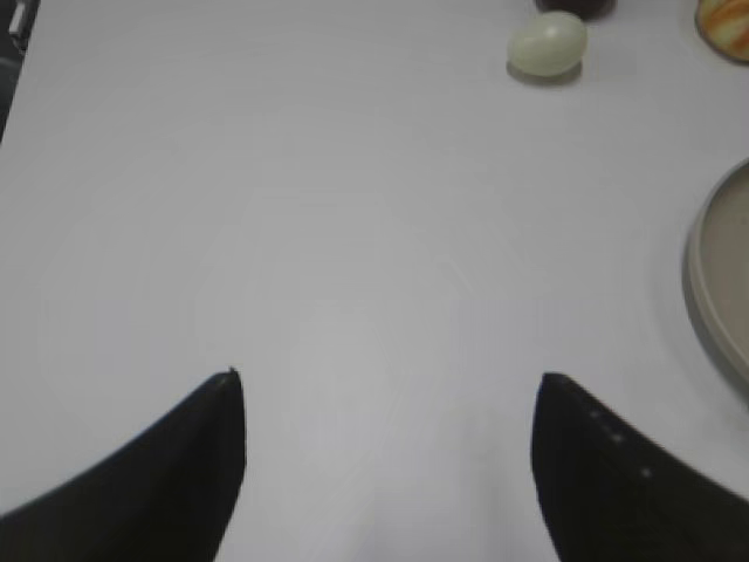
Prompt: distance from camera to the white egg? Roughly is fine. Say it as you would aloud.
Response: Seventeen inches

Prompt: Where do I need to move, side to side and up and down, to be pointing at the white egg? Roughly is fine. Say it as you would aloud.
Response: Right by five inches, up by three inches

